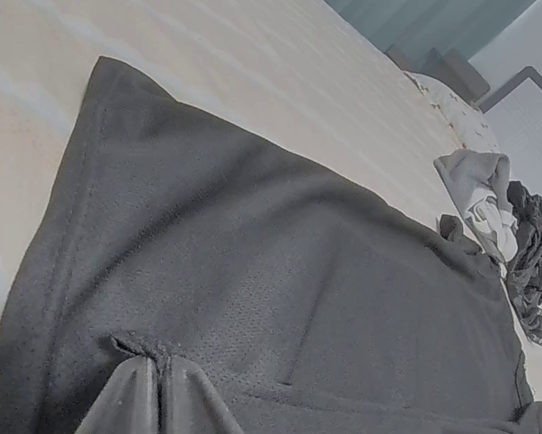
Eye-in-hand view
Question: Which is at less depth: pixel (354, 384) or pixel (257, 113)?
Answer: Pixel (354, 384).

Question: Pixel (196, 340) and pixel (413, 39): distance? (Unit: cm) No need to be exact.
Answer: About 201 centimeters.

Question: Tell me the distance from the viewpoint to pixel (413, 39). (Unit: cm) No need to be exact.
Answer: About 173 centimeters.

Question: Find the distance between pixel (354, 384) and pixel (215, 196). (Unit: cm) No need to be exact.
Answer: About 11 centimeters.

Question: From where this photo was taken, how far away is pixel (40, 432)? (Unit: cm) No need to be exact.
Answer: About 7 centimeters.

Question: What's the depth to pixel (196, 340)? (Unit: cm) No need to be exact.
Answer: About 12 centimeters.

